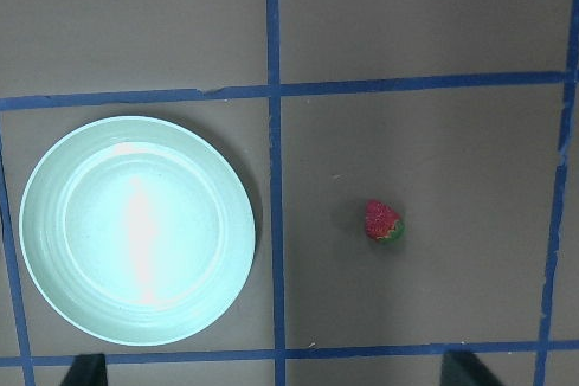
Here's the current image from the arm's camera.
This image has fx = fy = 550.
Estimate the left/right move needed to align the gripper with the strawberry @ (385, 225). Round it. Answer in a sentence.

Relative to the jaws, the side-to-side position of the strawberry @ (385, 225) is 11 centimeters to the right.

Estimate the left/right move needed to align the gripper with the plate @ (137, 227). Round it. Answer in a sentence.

Relative to the jaws, the side-to-side position of the plate @ (137, 227) is 10 centimeters to the left.

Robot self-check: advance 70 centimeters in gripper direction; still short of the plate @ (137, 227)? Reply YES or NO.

NO

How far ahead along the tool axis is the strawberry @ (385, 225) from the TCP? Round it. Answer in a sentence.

The along-axis distance from the fingertips to the strawberry @ (385, 225) works out to 30 centimeters.

